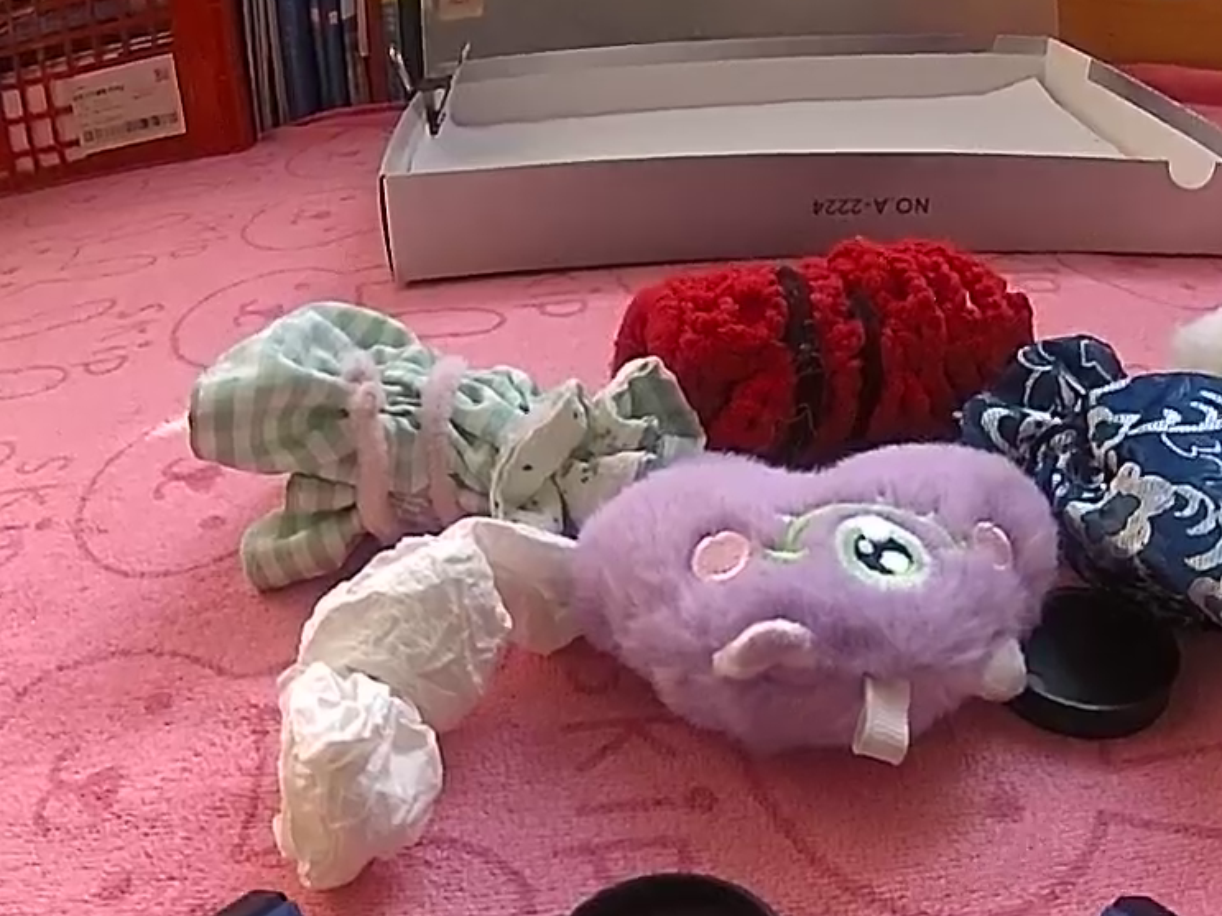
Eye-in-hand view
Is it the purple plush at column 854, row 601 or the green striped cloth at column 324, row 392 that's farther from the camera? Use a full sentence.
Of the purple plush at column 854, row 601 and the green striped cloth at column 324, row 392, the more remote from the camera is the green striped cloth.
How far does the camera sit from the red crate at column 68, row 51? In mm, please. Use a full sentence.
The z-distance from the camera to the red crate at column 68, row 51 is 512 mm.
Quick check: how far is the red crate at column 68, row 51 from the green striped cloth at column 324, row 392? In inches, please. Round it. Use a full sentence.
Between the red crate at column 68, row 51 and the green striped cloth at column 324, row 392, the distance is 18 in.
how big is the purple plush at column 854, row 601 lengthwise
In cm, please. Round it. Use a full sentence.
In the real world, the longest dimension of the purple plush at column 854, row 601 is about 7 cm.
